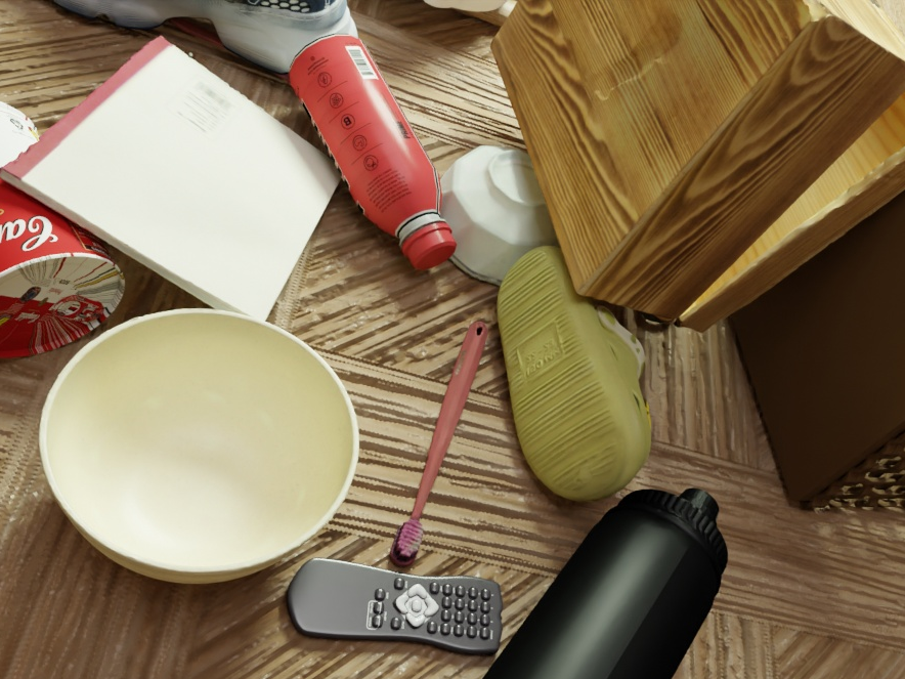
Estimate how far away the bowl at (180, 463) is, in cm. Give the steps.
Edges: (39, 447), (359, 447)
True size parallel to the image plane ≈ 17.1 cm
Size in the image = 359 - 39 = 320 px
Focal length ≈ 940 px
Distance from the camera = focal length * true size / size in the image = 940 * 17.1 / 320 = 50.2 cm
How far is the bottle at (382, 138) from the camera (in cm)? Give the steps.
Edges: (313, 42), (440, 264)
True size parallel to the image plane ≈ 18.4 cm
Size in the image = sqrt((440 - 313)^2 + (264 - 42)^2) = 256 px
Distance from the camera = focal length * true size / size in the image = 940 * 18.4 / 256 = 67.6 cm
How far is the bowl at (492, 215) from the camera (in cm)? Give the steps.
Edges: (496, 146), (496, 285)
True size parallel to the image plane ≈ 10.5 cm
Size in the image = 285 - 146 = 139 px
Distance from the camera = focal length * true size / size in the image = 940 * 10.5 / 139 = 71.0 cm
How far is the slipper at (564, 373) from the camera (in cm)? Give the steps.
Edges: (553, 246), (593, 501)
True size parallel to the image plane ≈ 17.7 cm
Size in the image = sqrt((593 - 553)^2 + (501 - 246)^2) = 258 px
Distance from the camera = focal length * true size / size in the image = 940 * 17.7 / 258 = 64.5 cm
